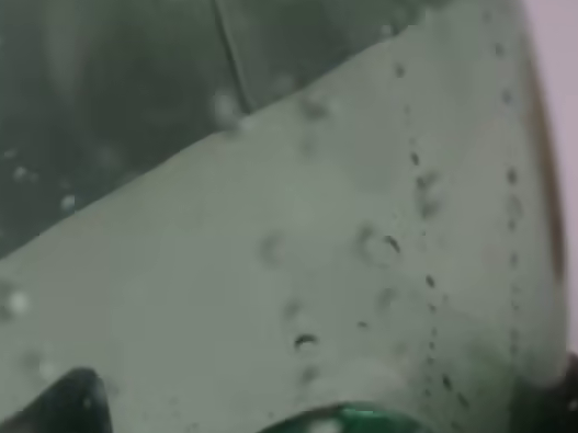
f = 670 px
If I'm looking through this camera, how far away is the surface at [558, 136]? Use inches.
~12.4 inches
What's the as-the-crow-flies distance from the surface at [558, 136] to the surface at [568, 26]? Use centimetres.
~11.2 centimetres
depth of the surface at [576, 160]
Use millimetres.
~298 millimetres
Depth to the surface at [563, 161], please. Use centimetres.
~30.2 centimetres
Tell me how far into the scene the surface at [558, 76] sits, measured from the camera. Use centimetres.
~35.5 centimetres
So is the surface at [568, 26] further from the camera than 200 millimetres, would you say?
yep
